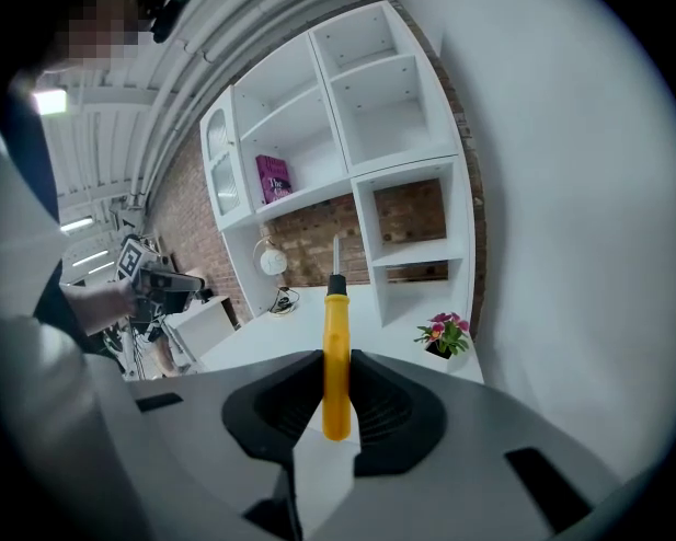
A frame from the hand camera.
Question: In terms of depth, which comes first from the camera: the surface at (488, 203) or the surface at (242, 315)? Reply in plain English.
Answer: That's the surface at (488, 203).

Question: In terms of depth, which comes first from the camera: the surface at (196, 302) or the surface at (380, 406)? Reply in plain English.
Answer: That's the surface at (380, 406).

Question: Report the depth value at the surface at (240, 281). Report lengths in centimetres. Reply in plain English.
Answer: 81.6 centimeters or so.

Question: Along the viewing direction, how far away is the surface at (404, 275)? Report lengths in centimetres. Reply in plain English.
Answer: About 77.5 centimeters from the camera.

Question: How far apart, point to point, are the surface at (196, 302) and the surface at (240, 281)? Report lengths in centimetres. Reply in plain English.
Answer: Estimated: 131.5 centimeters.

Question: For this image, determine the depth of the surface at (482, 308). Report lengths in centimetres. Reply in plain English.
Answer: Estimated at 64.1 centimeters.

